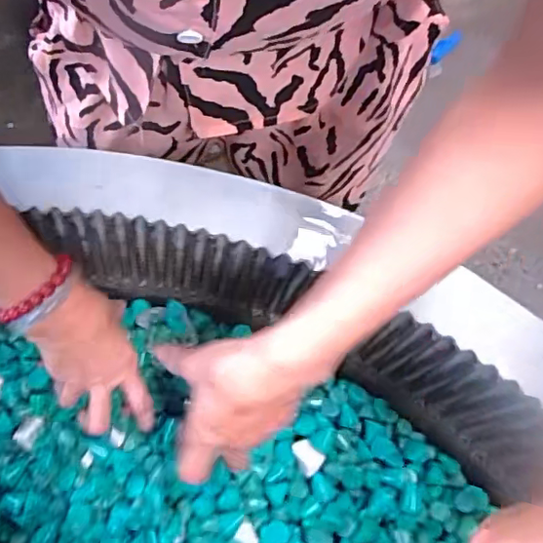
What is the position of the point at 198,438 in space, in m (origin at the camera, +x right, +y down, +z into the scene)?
(-0.050, 0.109, 0.376)

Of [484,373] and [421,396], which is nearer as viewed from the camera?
[484,373]

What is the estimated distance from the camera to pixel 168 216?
41.3 centimetres

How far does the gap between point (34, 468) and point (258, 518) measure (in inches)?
7.71

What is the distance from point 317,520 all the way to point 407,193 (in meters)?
0.306

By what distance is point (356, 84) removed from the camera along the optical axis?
1.481 feet

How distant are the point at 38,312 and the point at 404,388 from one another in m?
0.317

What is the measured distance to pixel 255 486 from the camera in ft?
1.613

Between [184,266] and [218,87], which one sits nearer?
[218,87]

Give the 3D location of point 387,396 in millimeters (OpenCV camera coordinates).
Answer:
(102, 112, 541)

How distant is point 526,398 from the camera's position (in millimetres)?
413

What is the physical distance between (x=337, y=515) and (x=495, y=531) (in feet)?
0.570

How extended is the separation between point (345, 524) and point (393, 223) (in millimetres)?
293

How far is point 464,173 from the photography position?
0.935 feet

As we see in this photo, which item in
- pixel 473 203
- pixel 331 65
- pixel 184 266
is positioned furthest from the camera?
pixel 184 266

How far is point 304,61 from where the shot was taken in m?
0.397

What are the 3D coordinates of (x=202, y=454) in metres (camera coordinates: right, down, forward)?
(-0.048, 0.122, 0.383)

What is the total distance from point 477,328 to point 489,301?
0.024m

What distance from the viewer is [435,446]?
538 mm

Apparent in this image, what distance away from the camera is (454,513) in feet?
1.681

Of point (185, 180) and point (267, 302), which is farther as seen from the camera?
point (267, 302)

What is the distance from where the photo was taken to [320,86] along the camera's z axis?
0.420 meters

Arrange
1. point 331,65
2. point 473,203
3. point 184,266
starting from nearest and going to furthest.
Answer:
1. point 473,203
2. point 331,65
3. point 184,266
